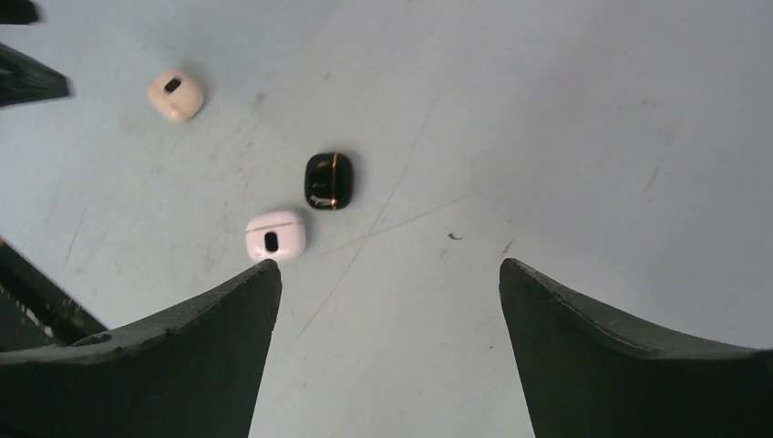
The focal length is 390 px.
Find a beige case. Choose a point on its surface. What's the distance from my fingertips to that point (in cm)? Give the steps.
Where the fingertips would meet: pixel (387, 267), depth ≈ 14.9 cm
Beige case: pixel (175, 95), depth ≈ 37.9 cm
Forward = object depth − fingertip depth = 37.9 − 14.9 = 23.0 cm
Right of the fingertips ≈ -20.8 cm
Down from the fingertips ≈ -13.9 cm
Straight-line distance = √(forward² + right² + down²) = √(23.0² + (-20.8)² + (-13.9)²) = 34.0 cm
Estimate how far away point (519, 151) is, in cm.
35.7
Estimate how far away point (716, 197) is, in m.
0.33
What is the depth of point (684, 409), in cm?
5.7
